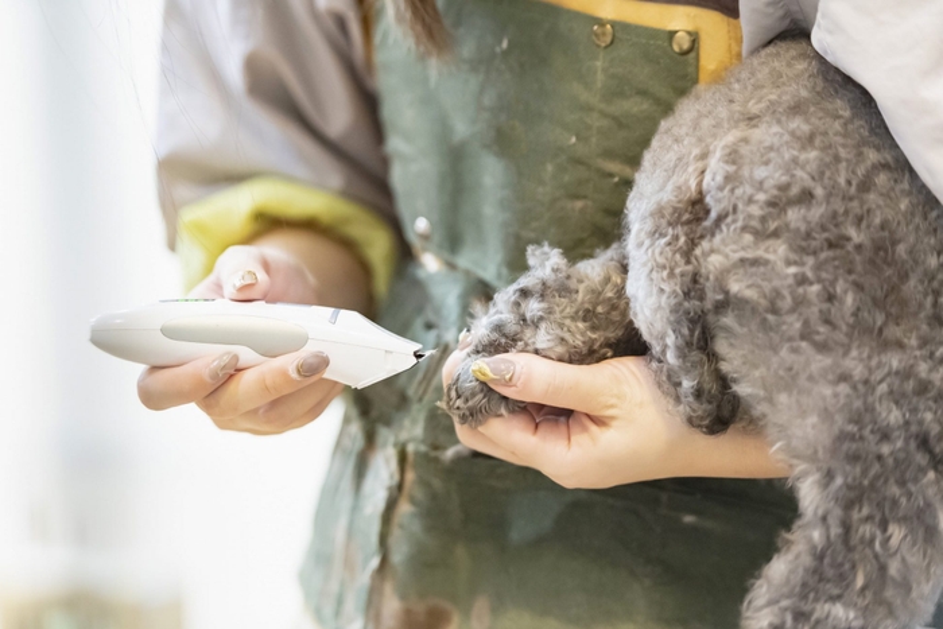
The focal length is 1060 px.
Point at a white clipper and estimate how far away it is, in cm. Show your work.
Pixel: (255, 337)
Opposite edges: (93, 323), (430, 353)
Apparent size = √((430 − 93)² + (353 − 323)²) = 338 px
Actual size ≈ 15.0 cm
Distance from the camera = focal length × actual size / apparent size = 1060 × 15.0 / 338 = 47.0 cm
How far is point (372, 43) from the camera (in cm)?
60.5
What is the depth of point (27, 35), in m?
0.413
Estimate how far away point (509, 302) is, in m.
0.473
